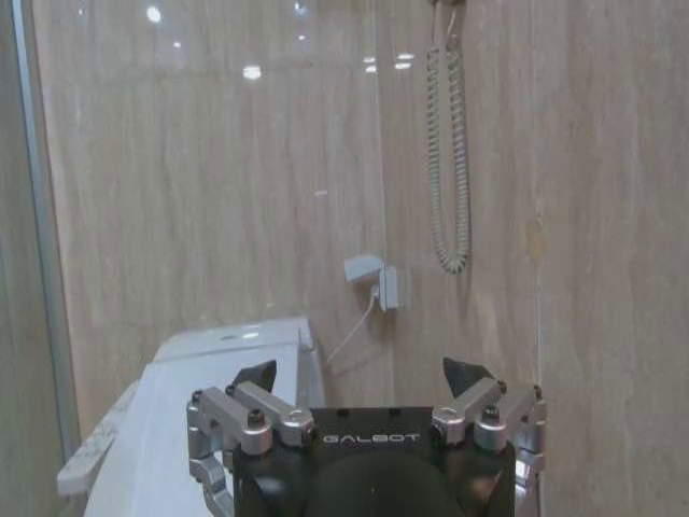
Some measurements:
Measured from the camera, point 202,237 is 0.963 meters away.
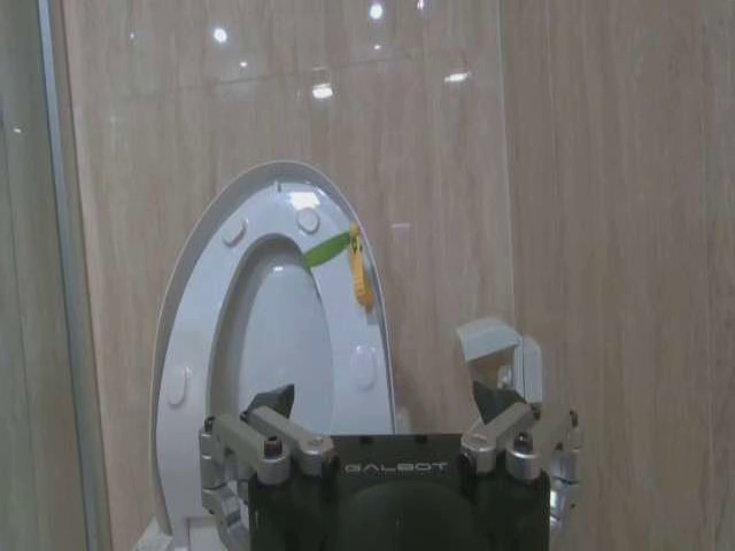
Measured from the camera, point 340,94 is 0.897 meters away.
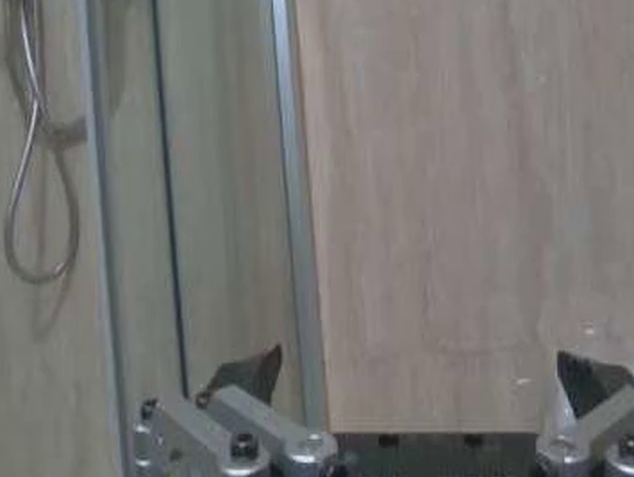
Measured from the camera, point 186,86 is 0.674 meters away.
